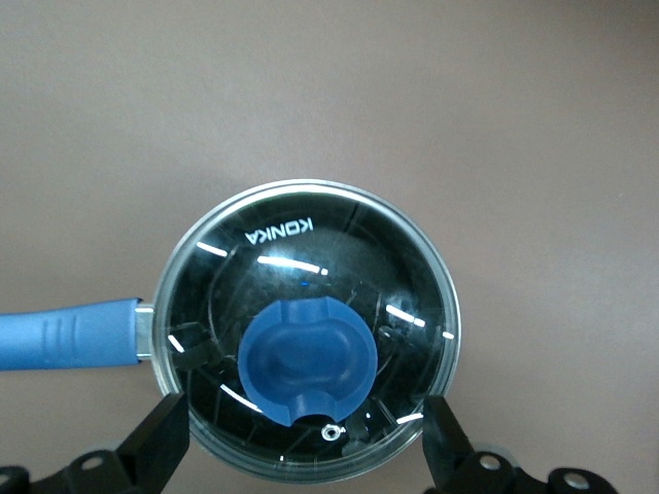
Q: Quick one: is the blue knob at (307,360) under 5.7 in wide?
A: Yep.
